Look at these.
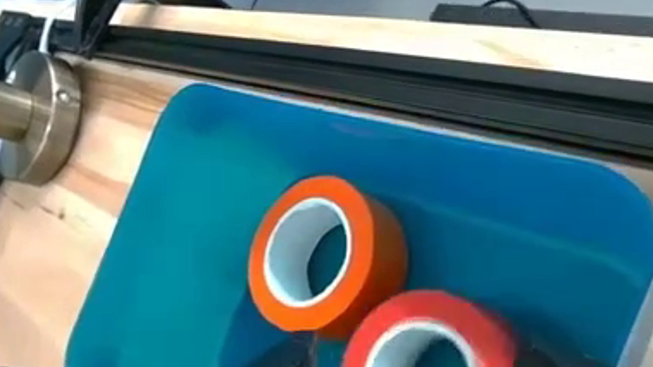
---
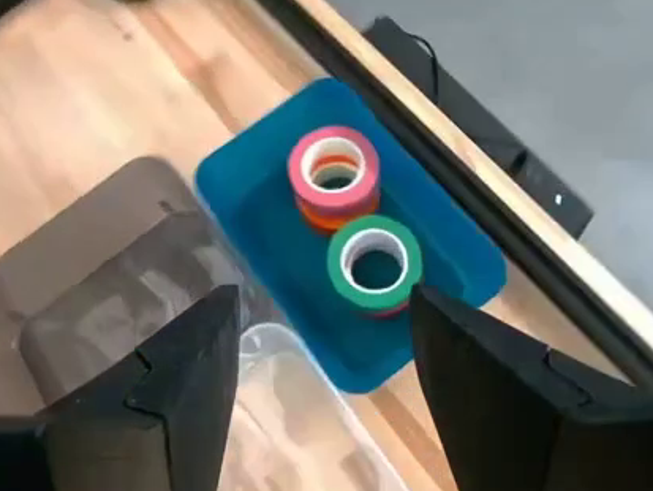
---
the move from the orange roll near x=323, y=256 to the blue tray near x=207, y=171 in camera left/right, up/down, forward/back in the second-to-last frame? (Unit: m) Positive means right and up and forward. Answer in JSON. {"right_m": -0.047, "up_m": 0.034, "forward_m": -0.005}
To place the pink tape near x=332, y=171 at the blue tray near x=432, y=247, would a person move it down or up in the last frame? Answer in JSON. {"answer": "down"}
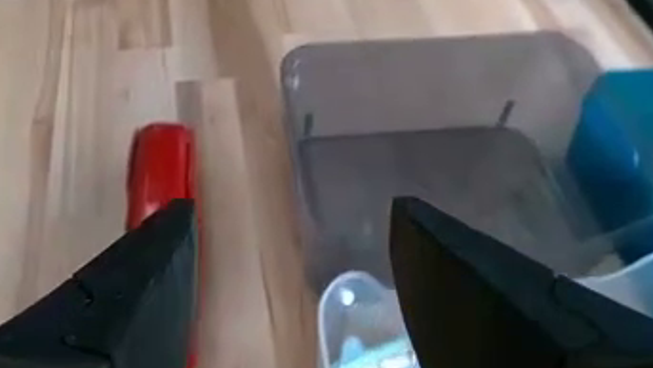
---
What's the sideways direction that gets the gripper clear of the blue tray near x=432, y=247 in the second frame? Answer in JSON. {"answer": "left"}
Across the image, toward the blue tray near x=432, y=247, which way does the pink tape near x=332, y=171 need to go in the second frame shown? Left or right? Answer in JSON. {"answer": "right"}
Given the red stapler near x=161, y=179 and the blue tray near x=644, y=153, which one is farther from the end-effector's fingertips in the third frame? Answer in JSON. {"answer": "blue tray"}
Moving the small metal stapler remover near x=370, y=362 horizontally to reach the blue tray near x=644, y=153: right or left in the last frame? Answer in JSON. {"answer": "right"}
